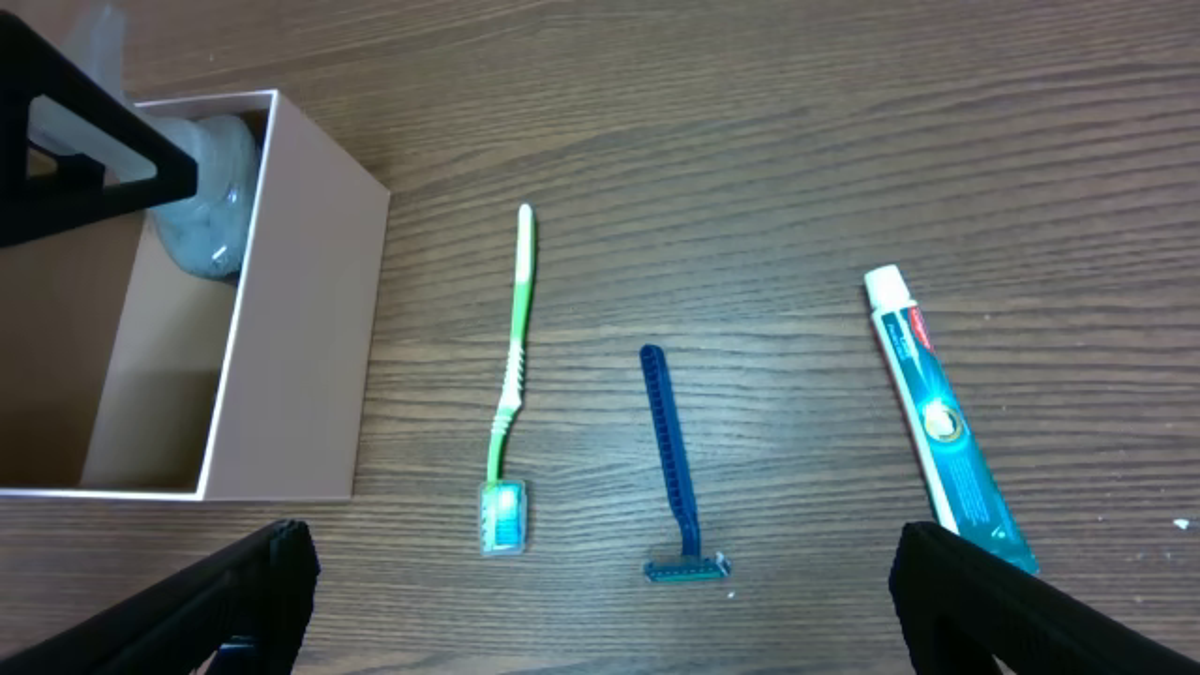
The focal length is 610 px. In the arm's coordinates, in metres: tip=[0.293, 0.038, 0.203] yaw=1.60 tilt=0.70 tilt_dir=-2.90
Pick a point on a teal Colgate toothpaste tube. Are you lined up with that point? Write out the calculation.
Teal Colgate toothpaste tube: at (972, 514)
Going straight down, the gripper lands at: (669, 515)
Offset right in the image ≈ 0.131 m
Offset up in the image ≈ 0.002 m
Image right, in the arm's axes = (cos(yaw), sin(yaw)) = (cos(1.60), sin(1.60)) = (-0.029, 1.000)
Image up, in the arm's axes = (-sin(yaw), cos(yaw)) = (-1.000, -0.029)
Move = offset right × image right + offset up × image up = 0.131 × (-0.029, 1.000) + 0.002 × (-1.000, -0.029) = (-0.006, 0.131) m
Goal = tip + move = (0.293, 0.038) + (-0.006, 0.131) = (0.287, 0.169) m
Distance to move = √((-0.006)² + 0.131²) = 0.131 m
Lined up (within 0.02 m)? 0.131 ≥ 0.02, so no
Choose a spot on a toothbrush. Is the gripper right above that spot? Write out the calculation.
Toothbrush: at (501, 494)
Going straight down, the gripper lands at: (669, 515)
Offset right in the image ≈ -0.083 m
Offset up in the image ≈ 0.008 m
Image right, in the arm's axes = (cos(yaw), sin(yaw)) = (cos(1.60), sin(1.60)) = (-0.029, 1.000)
Image up, in the arm's axes = (-sin(yaw), cos(yaw)) = (-1.000, -0.029)
Move = offset right × image right + offset up × image up = -0.083 × (-0.029, 1.000) + 0.008 × (-1.000, -0.029) = (-0.006, -0.083) m
Goal = tip + move = (0.293, 0.038) + (-0.006, -0.083) = (0.287, -0.045) m
Distance to move = √((-0.006)² + (-0.083)²) = 0.083 m
Lined up (within 0.02 m)? 0.083 ≥ 0.02, so no
